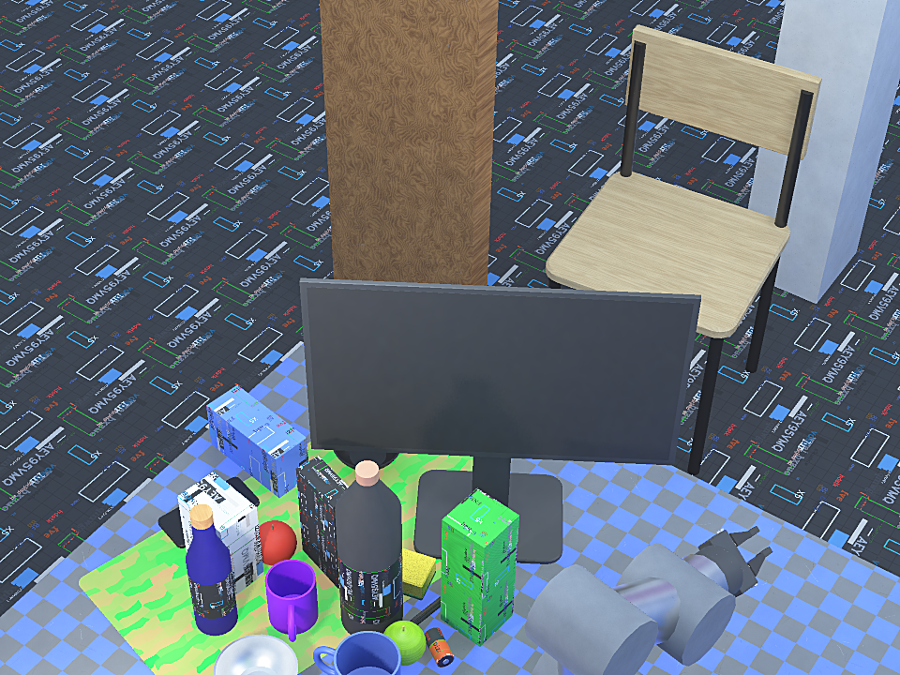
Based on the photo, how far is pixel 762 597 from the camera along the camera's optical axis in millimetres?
2266

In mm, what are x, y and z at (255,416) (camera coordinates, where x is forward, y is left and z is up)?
(2389, 295, -120)

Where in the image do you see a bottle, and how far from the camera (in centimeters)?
(210, 576), 211.2 centimeters

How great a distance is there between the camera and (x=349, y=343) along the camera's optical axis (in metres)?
2.124

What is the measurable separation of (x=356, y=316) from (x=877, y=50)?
1894 millimetres

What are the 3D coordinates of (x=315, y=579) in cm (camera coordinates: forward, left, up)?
(217.7, 18.6, -33.5)

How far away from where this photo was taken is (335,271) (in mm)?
3849

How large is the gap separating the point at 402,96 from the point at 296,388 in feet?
3.288

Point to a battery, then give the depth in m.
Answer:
(439,647), 2.165 m

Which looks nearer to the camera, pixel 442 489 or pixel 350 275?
pixel 442 489

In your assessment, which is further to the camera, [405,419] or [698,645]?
[405,419]

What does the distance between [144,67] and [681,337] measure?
307.6 cm

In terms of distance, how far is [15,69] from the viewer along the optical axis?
476.1cm

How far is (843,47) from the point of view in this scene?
3.553 m

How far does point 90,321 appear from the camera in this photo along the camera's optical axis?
395.9 cm

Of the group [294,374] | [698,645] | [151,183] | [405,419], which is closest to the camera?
[698,645]

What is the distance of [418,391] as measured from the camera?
2181mm

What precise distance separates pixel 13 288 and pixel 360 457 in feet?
6.240

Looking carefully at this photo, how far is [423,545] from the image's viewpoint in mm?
2313
